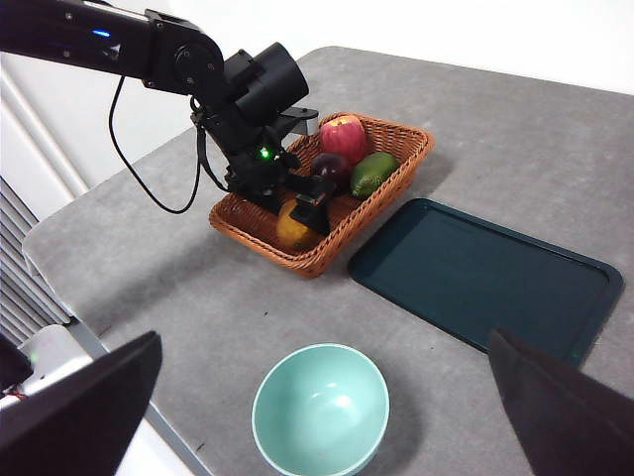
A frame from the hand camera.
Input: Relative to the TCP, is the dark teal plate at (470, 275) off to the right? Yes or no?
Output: yes
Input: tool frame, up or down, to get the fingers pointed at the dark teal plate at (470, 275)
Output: down
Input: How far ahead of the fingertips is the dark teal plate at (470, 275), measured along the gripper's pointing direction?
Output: 35.8 centimeters
